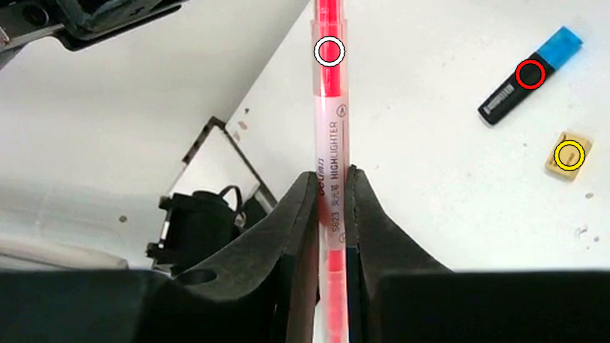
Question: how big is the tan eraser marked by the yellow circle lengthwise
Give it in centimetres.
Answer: 3.7 cm

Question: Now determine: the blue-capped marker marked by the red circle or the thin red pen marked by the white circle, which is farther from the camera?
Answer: the blue-capped marker

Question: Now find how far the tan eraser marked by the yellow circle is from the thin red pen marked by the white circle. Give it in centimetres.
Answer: 31.5 cm

